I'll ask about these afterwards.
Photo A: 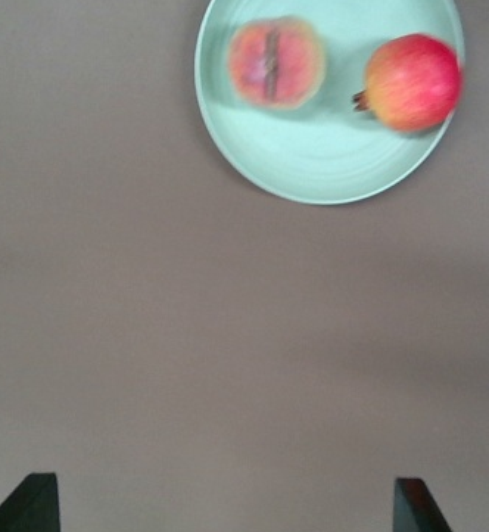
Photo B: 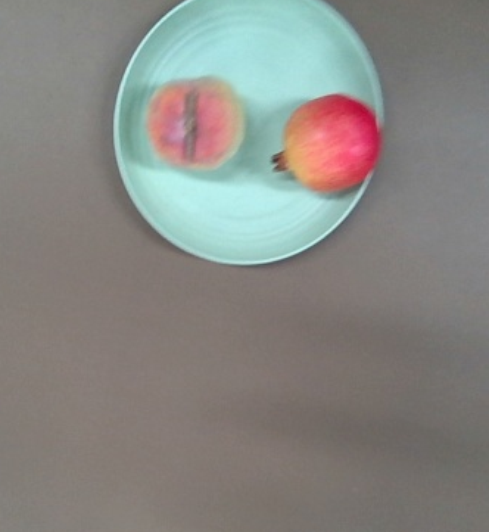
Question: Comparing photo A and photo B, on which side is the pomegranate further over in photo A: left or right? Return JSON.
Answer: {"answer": "right"}

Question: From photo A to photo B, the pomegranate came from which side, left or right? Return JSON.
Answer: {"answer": "right"}

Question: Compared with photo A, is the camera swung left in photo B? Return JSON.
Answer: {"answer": "no"}

